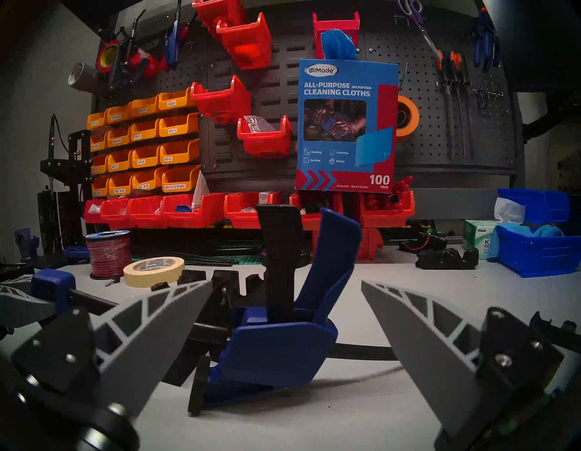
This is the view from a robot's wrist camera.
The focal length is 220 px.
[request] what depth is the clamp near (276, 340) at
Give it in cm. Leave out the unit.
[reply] 13.4
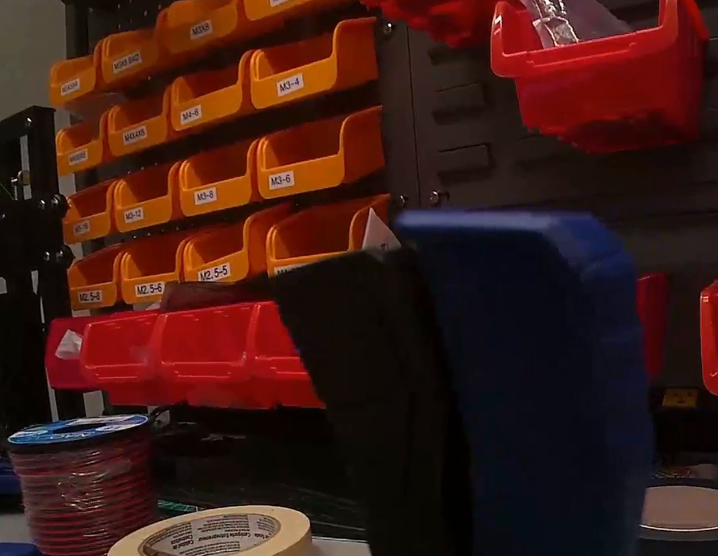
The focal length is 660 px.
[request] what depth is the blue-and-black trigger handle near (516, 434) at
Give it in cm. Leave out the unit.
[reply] 8.1
